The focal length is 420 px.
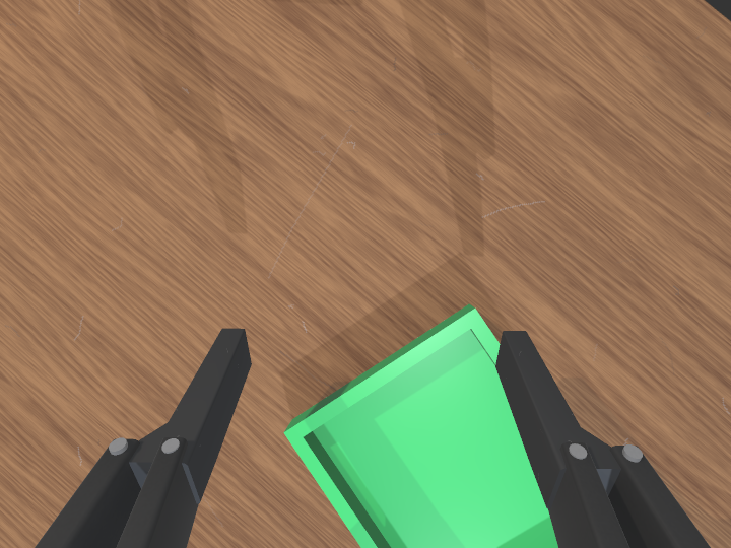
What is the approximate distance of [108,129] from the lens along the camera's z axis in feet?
0.707

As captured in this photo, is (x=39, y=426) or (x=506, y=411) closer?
(x=506, y=411)

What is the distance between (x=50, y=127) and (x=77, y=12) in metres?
0.060

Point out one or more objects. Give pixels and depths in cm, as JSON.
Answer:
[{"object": "tray", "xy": [427, 449], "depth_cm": 20.7}]

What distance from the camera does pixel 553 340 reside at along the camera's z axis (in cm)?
20.3

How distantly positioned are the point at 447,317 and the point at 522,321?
1.43 inches

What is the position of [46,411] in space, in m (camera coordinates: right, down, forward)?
(-0.173, 0.075, 0.226)

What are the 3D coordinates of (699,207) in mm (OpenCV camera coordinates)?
(156, -31, 195)

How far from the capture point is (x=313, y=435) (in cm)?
20.9

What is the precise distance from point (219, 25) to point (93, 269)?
0.141 metres

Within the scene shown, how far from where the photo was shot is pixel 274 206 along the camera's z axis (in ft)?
0.691

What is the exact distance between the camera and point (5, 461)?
229 mm

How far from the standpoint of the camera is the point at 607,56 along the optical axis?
0.195 m

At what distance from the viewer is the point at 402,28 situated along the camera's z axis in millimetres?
202

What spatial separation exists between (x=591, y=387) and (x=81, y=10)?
1.048ft

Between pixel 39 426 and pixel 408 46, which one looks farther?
pixel 39 426

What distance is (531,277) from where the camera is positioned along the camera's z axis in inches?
7.96
